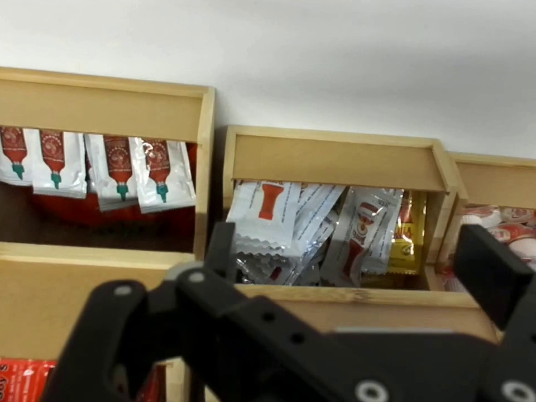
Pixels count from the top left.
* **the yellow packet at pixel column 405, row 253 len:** 65 millimeters
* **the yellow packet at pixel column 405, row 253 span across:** 23 millimeters
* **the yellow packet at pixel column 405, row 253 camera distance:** 319 millimeters
